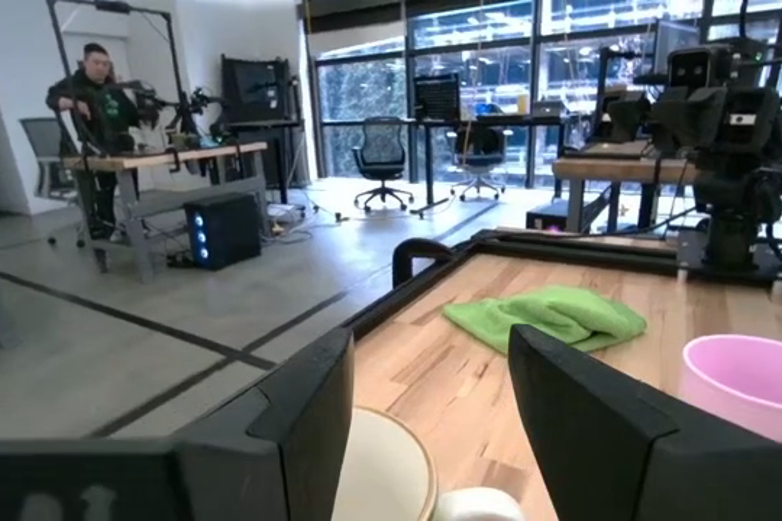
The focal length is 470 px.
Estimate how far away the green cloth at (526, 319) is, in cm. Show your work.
Actual size ~ 20.2 cm
Edge pixels: (455, 322), (641, 316)
Size in pixels = sqrt((641 - 455)**2 + (322 - 316)**2) = 186 px
Distance = focal length * actual size / size in pixels = 470 * 20.2 / 186 = 51.0 cm
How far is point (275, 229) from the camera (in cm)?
424.9
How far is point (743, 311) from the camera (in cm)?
55.2
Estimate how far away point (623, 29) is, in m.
4.040
